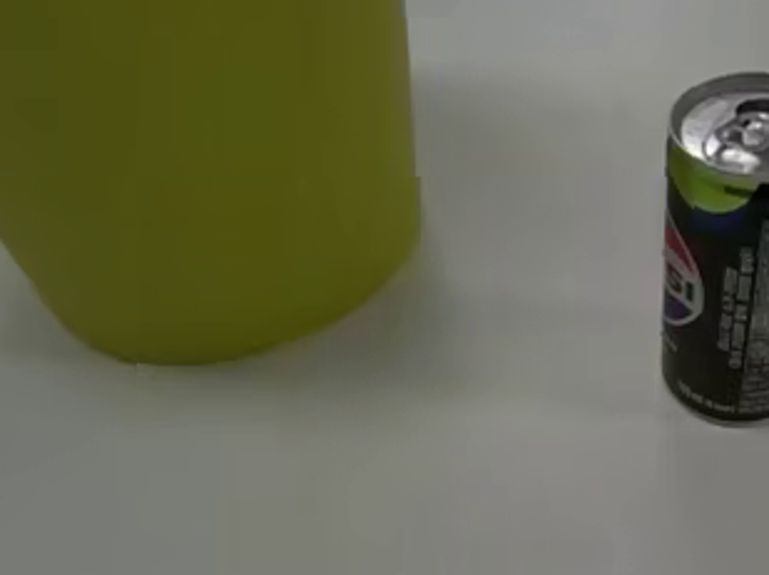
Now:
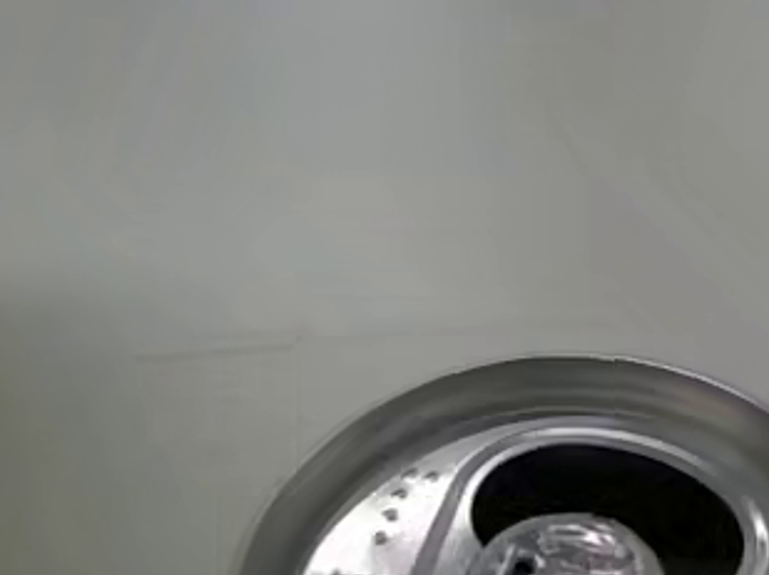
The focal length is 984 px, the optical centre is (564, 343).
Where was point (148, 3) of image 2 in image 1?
out of view
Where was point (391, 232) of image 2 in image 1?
[676, 66]
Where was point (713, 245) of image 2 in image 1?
out of view
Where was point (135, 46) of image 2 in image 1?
out of view
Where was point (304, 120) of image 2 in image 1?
out of view
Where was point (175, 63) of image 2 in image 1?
out of view
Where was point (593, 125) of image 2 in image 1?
out of view
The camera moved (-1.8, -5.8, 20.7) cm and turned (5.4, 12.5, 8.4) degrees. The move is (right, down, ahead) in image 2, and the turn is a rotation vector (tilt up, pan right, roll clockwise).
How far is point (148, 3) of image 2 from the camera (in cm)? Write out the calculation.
In image 1: out of view, so can't triangulate
Depth ~ 42.3 cm
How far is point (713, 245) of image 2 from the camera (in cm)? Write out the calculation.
In image 1: out of view, so can't triangulate
Depth ~ 28.7 cm
